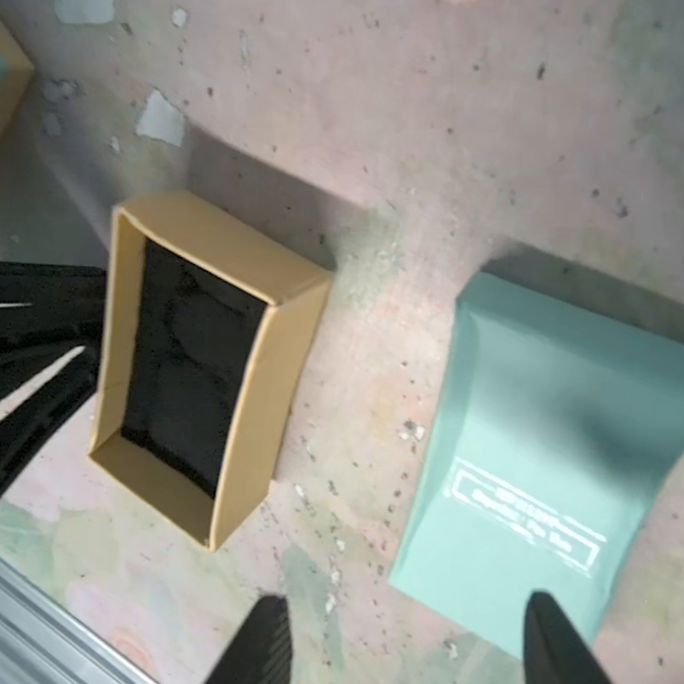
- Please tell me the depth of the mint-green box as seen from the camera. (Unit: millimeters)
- Its depth is about 118 mm.
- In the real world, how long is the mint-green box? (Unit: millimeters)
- It's 80 mm long.
